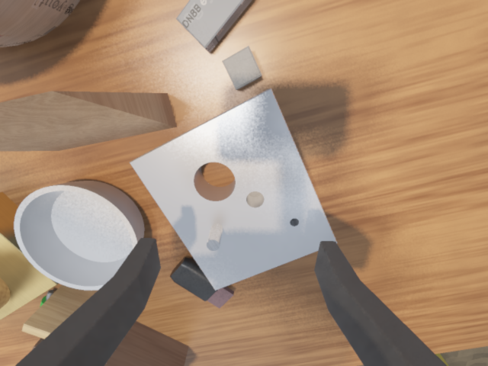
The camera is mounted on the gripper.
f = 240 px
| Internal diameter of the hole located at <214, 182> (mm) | 28 |
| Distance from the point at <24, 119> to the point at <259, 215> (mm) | 133 |
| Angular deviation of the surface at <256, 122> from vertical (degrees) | 90 |
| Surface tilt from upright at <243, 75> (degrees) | 90 |
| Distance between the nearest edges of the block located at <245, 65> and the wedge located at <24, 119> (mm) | 45 |
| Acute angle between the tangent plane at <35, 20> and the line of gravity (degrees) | 11 |
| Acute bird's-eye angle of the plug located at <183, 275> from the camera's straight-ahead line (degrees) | 53 |
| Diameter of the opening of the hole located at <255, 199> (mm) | 12 |
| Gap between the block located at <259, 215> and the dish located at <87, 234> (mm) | 26 |
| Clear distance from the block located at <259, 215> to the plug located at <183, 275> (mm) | 6 |
